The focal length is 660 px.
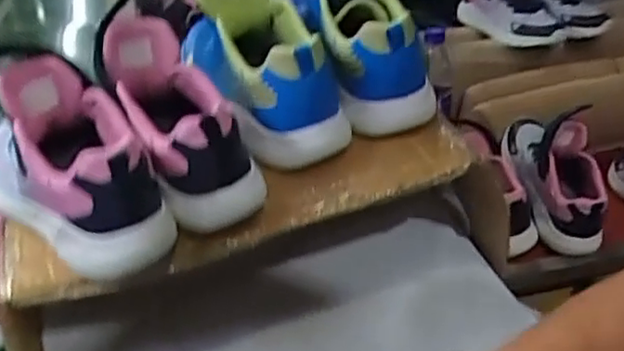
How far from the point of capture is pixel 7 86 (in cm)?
46.8

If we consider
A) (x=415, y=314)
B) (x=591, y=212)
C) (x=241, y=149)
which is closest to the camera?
(x=241, y=149)

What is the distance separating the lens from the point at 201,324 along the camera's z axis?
591 millimetres

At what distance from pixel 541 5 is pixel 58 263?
3.314 ft

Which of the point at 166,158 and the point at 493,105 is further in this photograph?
the point at 493,105

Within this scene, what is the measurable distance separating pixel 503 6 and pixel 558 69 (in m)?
0.14

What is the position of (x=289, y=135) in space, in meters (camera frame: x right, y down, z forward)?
(-0.018, -0.032, 0.528)

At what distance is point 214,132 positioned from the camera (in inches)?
17.82

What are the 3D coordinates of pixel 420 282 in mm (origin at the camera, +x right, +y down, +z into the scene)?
(100, 99, 607)

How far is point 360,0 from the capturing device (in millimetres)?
584

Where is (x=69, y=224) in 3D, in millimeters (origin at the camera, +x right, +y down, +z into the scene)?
(-164, 33, 445)

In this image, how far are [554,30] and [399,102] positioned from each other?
27.04 inches

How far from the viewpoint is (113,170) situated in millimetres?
427

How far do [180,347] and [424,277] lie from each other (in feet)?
0.75

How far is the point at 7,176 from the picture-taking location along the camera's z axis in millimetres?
502

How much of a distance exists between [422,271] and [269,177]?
0.18m

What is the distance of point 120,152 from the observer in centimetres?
42.2

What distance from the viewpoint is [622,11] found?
4.099 ft

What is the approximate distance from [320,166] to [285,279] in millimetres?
133

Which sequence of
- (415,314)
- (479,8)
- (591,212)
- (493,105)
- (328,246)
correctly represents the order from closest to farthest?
(415,314)
(328,246)
(591,212)
(493,105)
(479,8)

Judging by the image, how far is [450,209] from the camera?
64.5 cm

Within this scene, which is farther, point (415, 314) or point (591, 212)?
point (591, 212)

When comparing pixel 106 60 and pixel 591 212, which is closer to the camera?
pixel 106 60
